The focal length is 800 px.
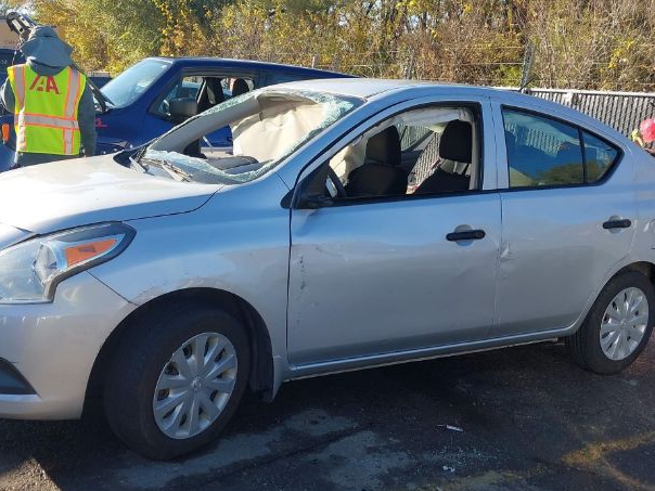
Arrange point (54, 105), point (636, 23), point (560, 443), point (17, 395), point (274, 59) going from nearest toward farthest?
point (17, 395)
point (560, 443)
point (54, 105)
point (636, 23)
point (274, 59)

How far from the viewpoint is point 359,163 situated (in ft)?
14.7

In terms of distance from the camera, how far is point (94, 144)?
622cm

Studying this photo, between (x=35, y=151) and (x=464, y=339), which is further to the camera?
(x=35, y=151)

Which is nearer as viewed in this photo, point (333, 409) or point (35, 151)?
point (333, 409)

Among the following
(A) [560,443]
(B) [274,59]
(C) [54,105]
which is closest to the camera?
(A) [560,443]

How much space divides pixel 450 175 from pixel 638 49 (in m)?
8.63

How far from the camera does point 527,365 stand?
521cm

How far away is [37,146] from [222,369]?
3258 mm

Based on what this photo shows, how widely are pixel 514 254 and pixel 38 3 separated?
3492cm

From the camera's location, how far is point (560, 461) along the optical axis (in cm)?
391

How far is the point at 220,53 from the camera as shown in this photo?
64.6ft

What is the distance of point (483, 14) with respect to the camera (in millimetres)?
14854

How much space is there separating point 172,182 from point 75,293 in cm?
92

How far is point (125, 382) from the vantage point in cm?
327

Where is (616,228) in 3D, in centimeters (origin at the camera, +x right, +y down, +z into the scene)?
(170, -10, 478)

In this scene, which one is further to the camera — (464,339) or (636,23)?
(636,23)

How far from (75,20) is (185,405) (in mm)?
29874

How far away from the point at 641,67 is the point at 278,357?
10.0m

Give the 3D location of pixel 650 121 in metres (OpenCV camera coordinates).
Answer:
(3.79, -1.45, 9.56)

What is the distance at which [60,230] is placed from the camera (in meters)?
3.26

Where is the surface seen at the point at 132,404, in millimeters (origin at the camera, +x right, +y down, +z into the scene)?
(-814, 667, 3289)

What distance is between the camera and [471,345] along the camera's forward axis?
14.5ft
